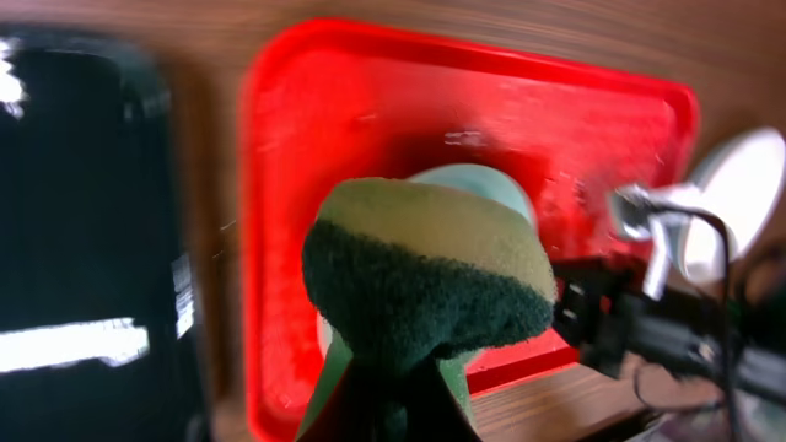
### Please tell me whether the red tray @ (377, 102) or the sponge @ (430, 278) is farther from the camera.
The red tray.

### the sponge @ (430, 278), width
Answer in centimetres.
Approx. 5 centimetres.

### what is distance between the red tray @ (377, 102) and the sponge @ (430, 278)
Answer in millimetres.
Approx. 191 millimetres.

